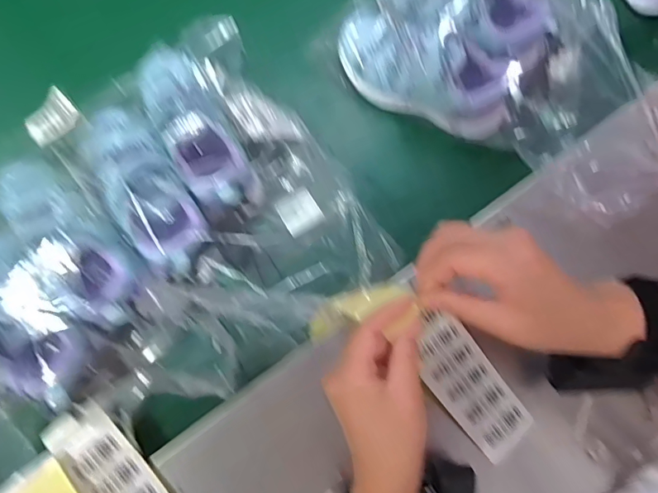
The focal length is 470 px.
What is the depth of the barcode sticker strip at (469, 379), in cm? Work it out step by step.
Endpoints: (424, 317), (518, 442)
Physical size ≈ 12.6 cm
Size in pixels = √((518 - 424)² + (442 - 317)²) = 156 px
Depth = focal length × physical size / size in pixels = 470 × 12.6 / 156 = 38.0 cm
